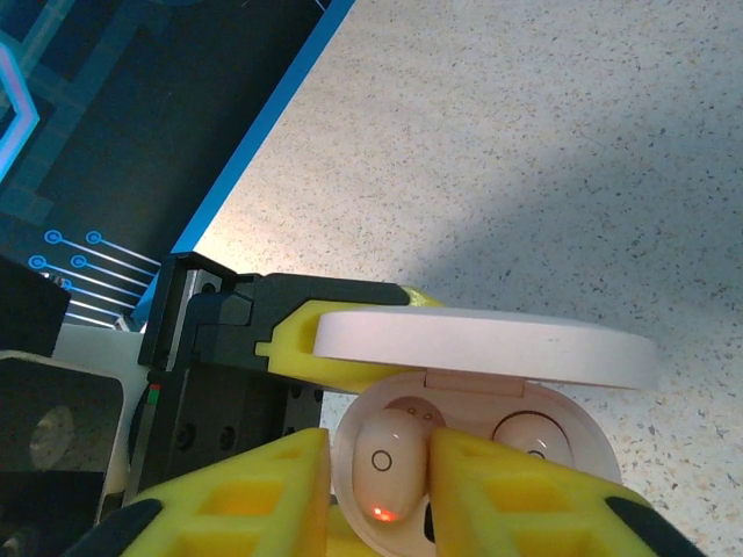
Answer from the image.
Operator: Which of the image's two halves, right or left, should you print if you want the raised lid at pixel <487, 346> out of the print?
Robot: Left
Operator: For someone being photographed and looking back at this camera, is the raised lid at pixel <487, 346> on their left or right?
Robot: Left
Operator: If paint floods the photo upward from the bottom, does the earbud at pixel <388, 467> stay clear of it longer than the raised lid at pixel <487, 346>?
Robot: No
